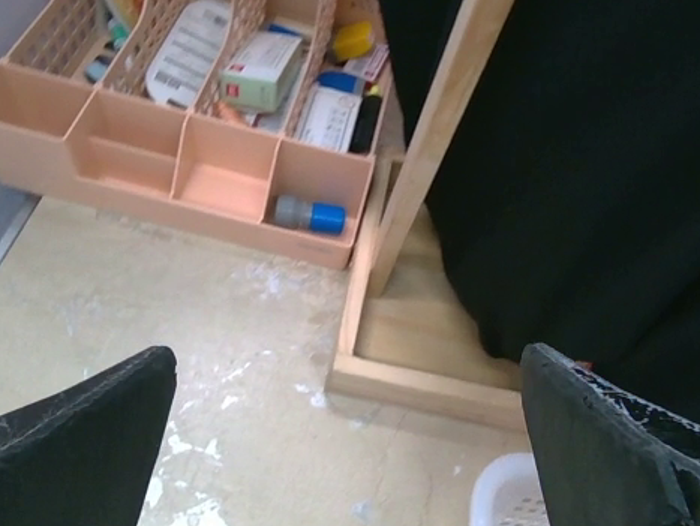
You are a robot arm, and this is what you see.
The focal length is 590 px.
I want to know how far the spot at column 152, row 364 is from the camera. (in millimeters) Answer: Looks like 136 mm.
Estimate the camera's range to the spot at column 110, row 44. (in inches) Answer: I'd estimate 24.9 in.
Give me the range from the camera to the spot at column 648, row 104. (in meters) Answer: 0.234 m from the camera.
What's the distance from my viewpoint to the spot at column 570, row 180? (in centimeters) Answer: I'd estimate 29.4 cm.
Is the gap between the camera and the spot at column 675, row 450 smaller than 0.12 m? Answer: Yes.
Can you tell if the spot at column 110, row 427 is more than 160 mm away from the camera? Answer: No.
